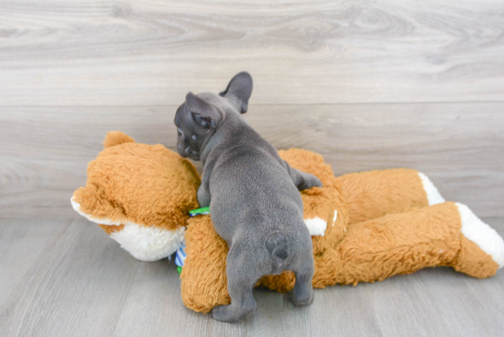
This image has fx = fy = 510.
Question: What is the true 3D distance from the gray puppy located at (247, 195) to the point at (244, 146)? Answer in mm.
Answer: ~83 millimetres

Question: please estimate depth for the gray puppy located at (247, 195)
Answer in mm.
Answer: ~628 millimetres

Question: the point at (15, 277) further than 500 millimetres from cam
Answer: Yep

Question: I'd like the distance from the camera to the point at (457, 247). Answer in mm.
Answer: ~728 millimetres

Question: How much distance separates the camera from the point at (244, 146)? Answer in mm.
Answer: ~681 millimetres

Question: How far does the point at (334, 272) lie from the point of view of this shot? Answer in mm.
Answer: ~723 millimetres

